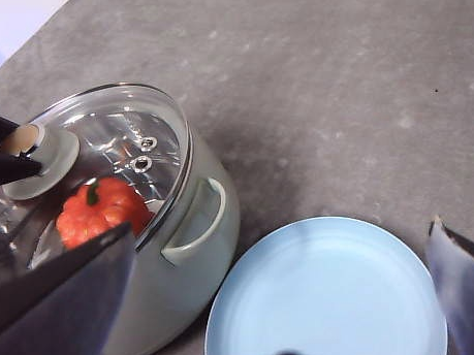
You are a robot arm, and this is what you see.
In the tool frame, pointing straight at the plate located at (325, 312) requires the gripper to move down.
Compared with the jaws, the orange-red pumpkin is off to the left.
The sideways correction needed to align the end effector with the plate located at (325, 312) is 39 mm to the right.
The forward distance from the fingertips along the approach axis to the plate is 212 mm.
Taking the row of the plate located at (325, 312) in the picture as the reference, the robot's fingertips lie above it.
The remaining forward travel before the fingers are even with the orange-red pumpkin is 255 mm.
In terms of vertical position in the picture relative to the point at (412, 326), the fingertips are further up.
